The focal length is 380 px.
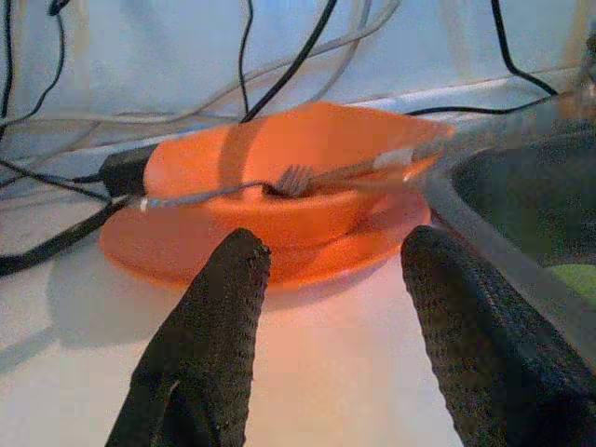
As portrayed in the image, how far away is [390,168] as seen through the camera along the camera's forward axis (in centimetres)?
17.9

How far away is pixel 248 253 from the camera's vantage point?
90mm

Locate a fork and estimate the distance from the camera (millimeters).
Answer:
(308, 174), 295 millimeters

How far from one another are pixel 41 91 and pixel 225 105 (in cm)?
18.3

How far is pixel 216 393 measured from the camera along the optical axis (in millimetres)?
62

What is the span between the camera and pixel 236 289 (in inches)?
3.01

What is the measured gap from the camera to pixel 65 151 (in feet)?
1.305

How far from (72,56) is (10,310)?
258 millimetres

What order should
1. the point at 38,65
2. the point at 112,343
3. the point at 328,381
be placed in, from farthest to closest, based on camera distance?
the point at 38,65 > the point at 112,343 > the point at 328,381

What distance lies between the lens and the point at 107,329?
0.207m

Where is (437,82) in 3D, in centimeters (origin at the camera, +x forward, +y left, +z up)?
(42.6, -15.3, 16.2)

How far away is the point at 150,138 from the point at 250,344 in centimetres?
37.3

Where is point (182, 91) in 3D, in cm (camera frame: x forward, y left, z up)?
(39.1, 12.7, 14.0)

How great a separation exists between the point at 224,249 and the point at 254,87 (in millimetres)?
336

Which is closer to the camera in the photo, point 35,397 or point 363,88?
point 35,397

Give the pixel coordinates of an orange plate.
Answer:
[186, 266]

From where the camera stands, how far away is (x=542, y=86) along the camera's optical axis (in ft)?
1.383

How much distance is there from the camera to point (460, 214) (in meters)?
0.258

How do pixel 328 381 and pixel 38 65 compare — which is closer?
pixel 328 381
